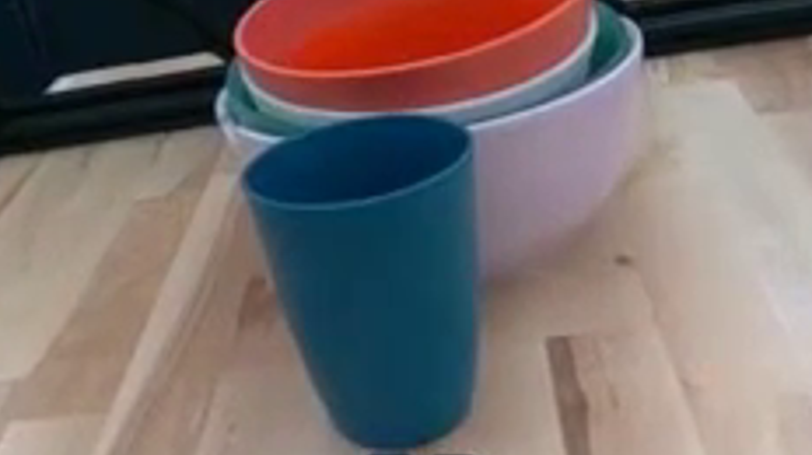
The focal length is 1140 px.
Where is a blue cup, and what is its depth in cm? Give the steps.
Position in the image: (369, 155)
Edges: (274, 286), (473, 280)
Span in the image = √((473 - 274)² + (286 - 280)²) = 199 px
Physical span ≈ 6.6 cm
Depth = focal length × physical span / span in the image = 1140 × 6.6 / 199 = 37.8 cm
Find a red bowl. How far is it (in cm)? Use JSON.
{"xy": [439, 15], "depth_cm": 52.9}
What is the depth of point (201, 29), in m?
0.74
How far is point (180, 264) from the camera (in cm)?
58.1
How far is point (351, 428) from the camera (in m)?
0.41
